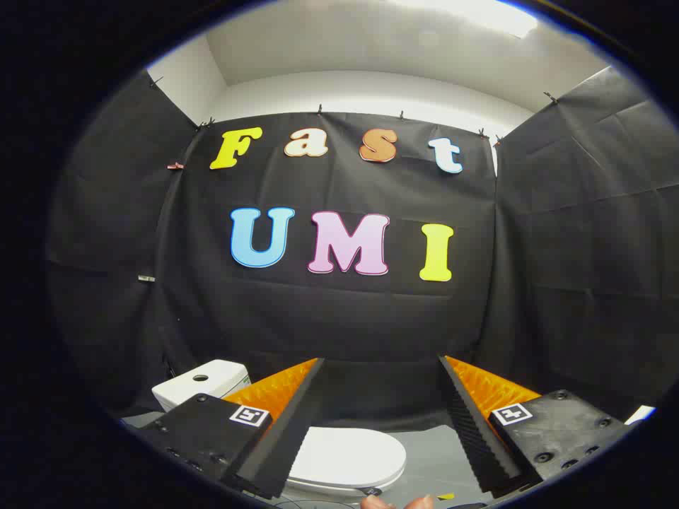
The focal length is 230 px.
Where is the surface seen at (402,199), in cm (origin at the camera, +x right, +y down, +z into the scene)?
(29.5, -30.4, 103.4)

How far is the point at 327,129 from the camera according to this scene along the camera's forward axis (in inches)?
43.05

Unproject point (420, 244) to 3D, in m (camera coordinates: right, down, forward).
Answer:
(0.371, -0.056, 1.004)

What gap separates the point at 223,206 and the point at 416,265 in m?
1.027

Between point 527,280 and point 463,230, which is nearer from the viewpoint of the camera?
point 527,280

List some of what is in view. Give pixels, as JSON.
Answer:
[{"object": "white tank", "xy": [203, 382]}]

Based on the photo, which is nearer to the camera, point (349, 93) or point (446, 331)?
point (446, 331)

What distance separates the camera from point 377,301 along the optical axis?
984 mm

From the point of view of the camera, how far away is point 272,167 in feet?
3.505

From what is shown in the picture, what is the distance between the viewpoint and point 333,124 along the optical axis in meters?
1.100

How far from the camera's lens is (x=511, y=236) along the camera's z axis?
34.55 inches

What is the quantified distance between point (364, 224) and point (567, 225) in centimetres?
90.8

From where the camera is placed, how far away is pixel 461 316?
96.2cm

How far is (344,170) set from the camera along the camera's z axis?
1.061 meters

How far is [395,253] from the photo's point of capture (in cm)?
100.4

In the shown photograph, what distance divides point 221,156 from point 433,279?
1.391 m

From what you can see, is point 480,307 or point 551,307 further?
point 480,307

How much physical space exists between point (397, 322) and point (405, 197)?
0.678 m
